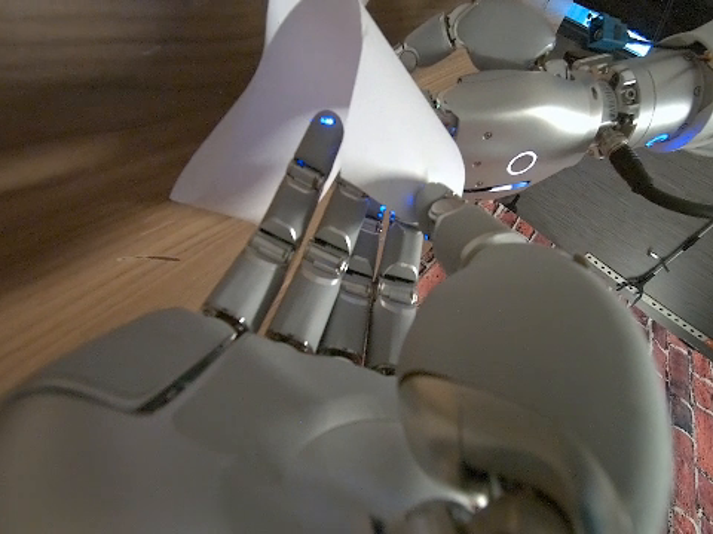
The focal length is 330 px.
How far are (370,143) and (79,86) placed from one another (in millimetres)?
116

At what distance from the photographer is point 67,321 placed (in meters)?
0.193

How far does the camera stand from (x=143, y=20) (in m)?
0.143

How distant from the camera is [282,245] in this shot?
114 mm

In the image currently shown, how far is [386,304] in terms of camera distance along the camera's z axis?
11.7 centimetres

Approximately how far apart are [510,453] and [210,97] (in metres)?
0.202

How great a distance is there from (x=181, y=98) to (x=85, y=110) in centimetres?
4.1

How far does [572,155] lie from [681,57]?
0.093 meters

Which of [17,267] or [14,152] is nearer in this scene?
[14,152]

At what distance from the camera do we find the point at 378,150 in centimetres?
12.9

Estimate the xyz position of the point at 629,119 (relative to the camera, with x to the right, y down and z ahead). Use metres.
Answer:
(0.186, -0.093, 0.214)

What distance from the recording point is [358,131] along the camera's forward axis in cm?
12.8

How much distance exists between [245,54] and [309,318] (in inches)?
5.94

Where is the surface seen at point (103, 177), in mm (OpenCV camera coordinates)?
(-118, -38, 165)

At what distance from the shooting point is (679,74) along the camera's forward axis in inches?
8.39

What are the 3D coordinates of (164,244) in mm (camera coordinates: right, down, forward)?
(-118, -13, 215)

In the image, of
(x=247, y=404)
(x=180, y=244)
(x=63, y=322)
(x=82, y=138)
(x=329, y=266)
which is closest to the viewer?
(x=247, y=404)

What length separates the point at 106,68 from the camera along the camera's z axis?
0.143 metres

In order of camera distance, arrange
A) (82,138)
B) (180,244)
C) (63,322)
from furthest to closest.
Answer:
(180,244), (63,322), (82,138)

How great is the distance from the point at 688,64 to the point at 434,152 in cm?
23.0

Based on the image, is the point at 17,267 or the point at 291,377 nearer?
the point at 291,377

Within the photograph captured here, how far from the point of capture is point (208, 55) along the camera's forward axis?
17.1 centimetres
